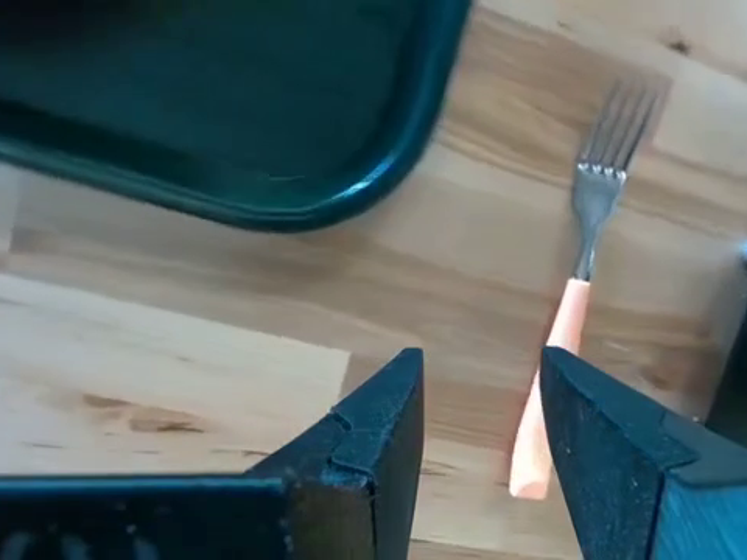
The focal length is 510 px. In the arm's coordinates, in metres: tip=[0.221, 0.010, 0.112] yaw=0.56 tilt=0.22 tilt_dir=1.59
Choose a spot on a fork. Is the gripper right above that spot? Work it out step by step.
Fork: at (612, 140)
Spot straight below the gripper: (431, 273)
Offset right in the image: about 0.087 m
Offset up in the image: about 0.062 m
Image right, in the arm's axes = (cos(yaw), sin(yaw)) = (cos(0.56), sin(0.56)) = (0.847, 0.531)
Image up, in the arm's axes = (-sin(yaw), cos(yaw)) = (-0.531, 0.847)
Move = offset right * image right + offset up * image up = 0.087 * (0.847, 0.531) + 0.062 * (-0.531, 0.847) = (0.041, 0.099) m
New position = tip + move = (0.221, 0.010) + (0.041, 0.099) = (0.262, 0.109) m
Distance to move = sqrt(0.041^2 + 0.099^2) = 0.107 m
Lined up (within 0.02 m)? 0.107 >= 0.02, so no
